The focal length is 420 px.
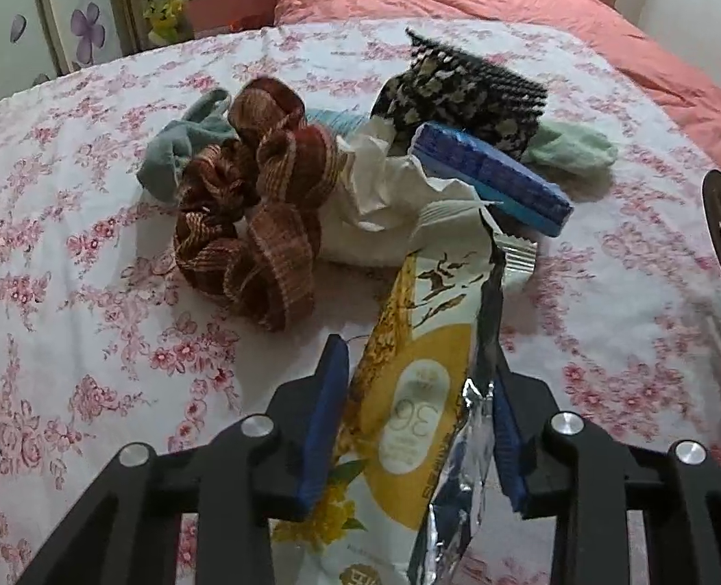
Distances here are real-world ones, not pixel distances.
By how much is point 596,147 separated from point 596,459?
23.0cm

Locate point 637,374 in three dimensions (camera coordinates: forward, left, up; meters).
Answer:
(0.155, -0.120, -0.040)

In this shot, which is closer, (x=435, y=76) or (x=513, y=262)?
(x=513, y=262)

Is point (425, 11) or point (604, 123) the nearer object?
point (604, 123)

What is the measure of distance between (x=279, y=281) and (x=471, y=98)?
0.382ft

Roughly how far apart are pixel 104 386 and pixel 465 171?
178mm

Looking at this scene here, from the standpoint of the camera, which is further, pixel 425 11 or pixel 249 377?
pixel 425 11

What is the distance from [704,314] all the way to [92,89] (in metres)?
0.523

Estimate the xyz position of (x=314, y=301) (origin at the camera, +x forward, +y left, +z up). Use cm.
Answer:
(18.1, 2.0, -0.4)

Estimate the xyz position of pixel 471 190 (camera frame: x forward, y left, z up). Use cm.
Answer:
(13.6, -3.7, 3.4)

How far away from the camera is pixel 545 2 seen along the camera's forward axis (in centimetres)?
125.6

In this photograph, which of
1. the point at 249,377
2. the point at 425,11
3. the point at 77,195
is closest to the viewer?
the point at 249,377

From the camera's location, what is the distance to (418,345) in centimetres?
10.9

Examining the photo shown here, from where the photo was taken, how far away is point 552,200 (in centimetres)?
15.8

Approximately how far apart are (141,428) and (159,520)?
99mm

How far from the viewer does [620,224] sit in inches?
8.12

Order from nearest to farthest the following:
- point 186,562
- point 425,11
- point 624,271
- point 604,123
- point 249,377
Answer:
point 186,562, point 249,377, point 624,271, point 604,123, point 425,11

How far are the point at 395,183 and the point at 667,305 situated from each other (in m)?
0.151

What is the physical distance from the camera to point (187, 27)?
168.3 centimetres

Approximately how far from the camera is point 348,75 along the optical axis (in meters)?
0.301

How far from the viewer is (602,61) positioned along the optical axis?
0.347m

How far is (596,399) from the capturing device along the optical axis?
0.151 m

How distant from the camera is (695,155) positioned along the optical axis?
251 millimetres
